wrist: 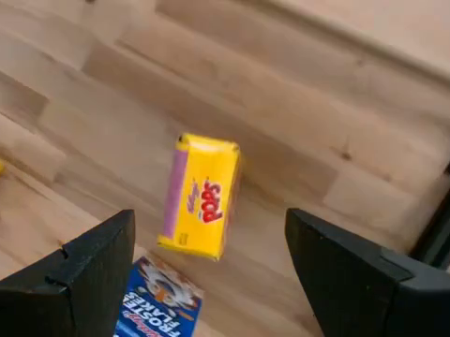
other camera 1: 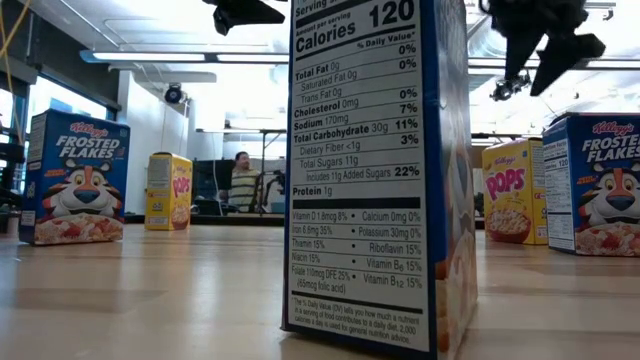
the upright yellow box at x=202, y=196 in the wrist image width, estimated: 0.039 m
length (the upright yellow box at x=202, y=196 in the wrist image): 0.073 m
